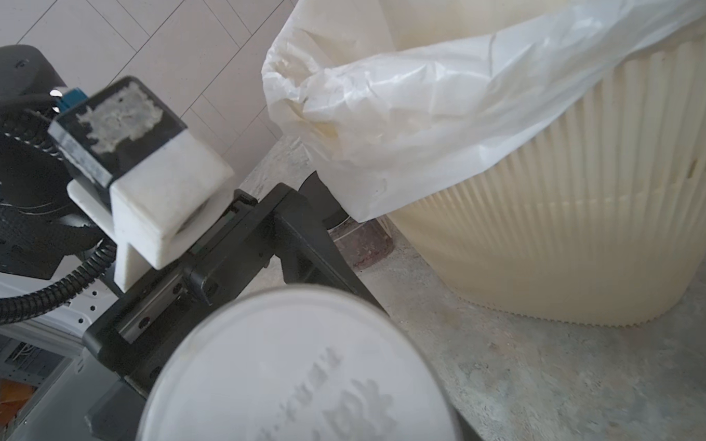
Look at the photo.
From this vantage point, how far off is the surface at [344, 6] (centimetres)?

26.7 cm

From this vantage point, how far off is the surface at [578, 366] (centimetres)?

33.7 cm

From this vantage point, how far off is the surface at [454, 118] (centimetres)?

14.2 cm

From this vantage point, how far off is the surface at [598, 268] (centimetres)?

25.5 cm

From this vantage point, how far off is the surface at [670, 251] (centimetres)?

23.5 cm

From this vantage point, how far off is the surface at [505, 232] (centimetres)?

24.2 cm

